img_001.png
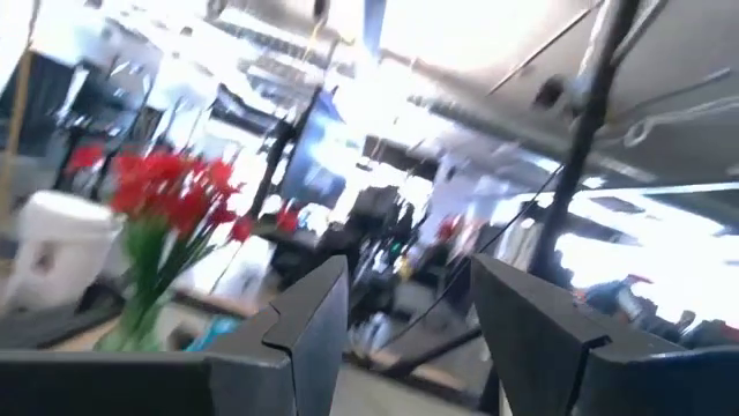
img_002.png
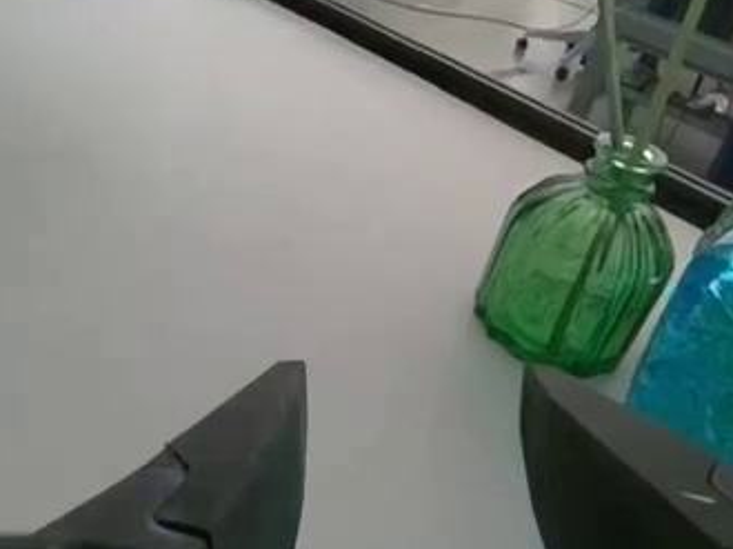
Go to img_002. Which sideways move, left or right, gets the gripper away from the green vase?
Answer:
left
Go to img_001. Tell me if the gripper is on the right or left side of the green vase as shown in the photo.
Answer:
right
